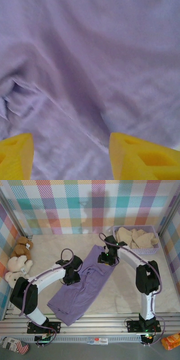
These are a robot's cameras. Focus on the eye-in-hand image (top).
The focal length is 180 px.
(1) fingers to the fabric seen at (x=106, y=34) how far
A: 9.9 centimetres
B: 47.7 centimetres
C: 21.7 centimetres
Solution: A
